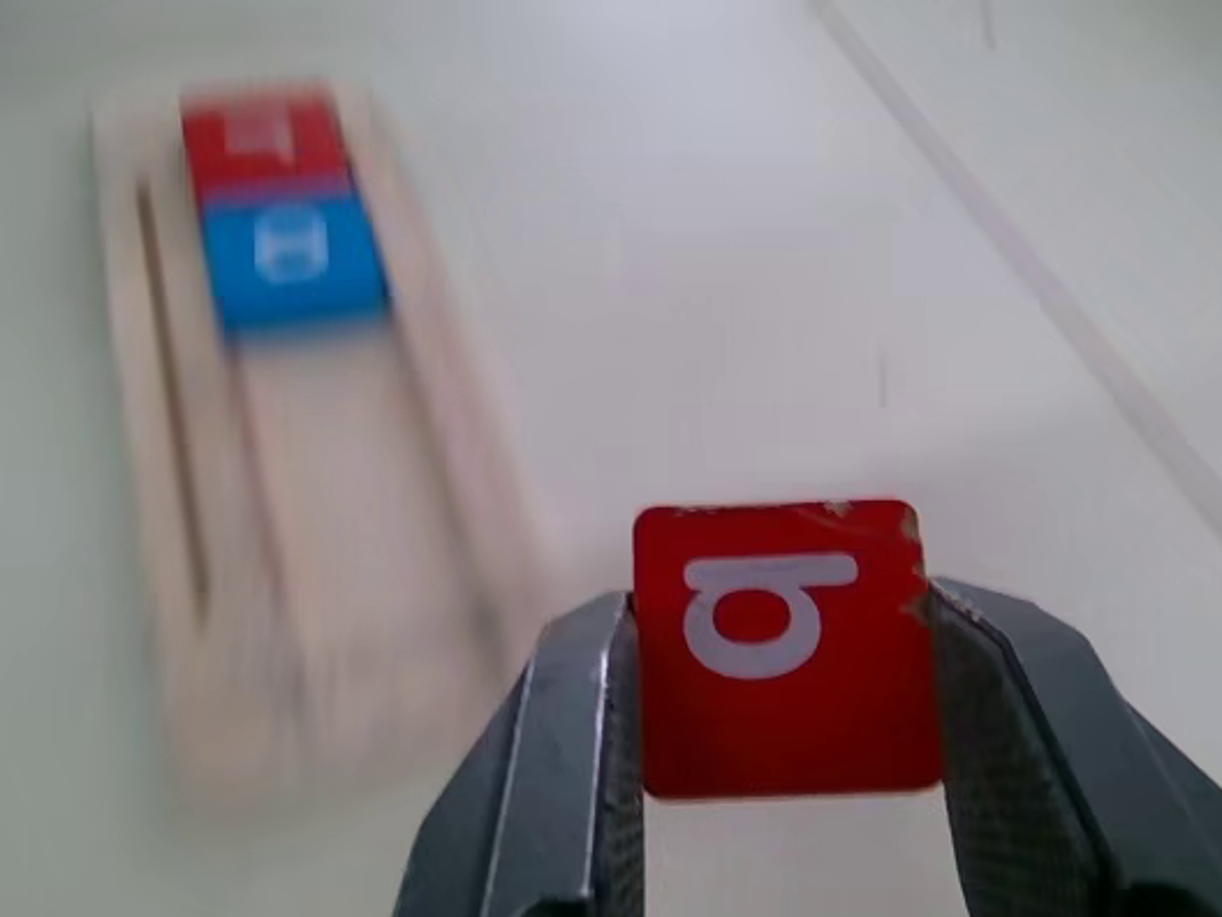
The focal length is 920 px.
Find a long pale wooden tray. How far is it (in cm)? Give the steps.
Location: (341, 568)
Endpoints: (133, 456), (483, 404)
Apparent size = √((483 − 133)² + (456 − 404)²) = 354 px
Actual size ≈ 6.1 cm
Distance = focal length × actual size / apparent size = 920 × 6.1 / 354 = 15.9 cm
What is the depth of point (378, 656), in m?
0.145
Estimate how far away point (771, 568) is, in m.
0.100
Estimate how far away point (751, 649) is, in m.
0.098
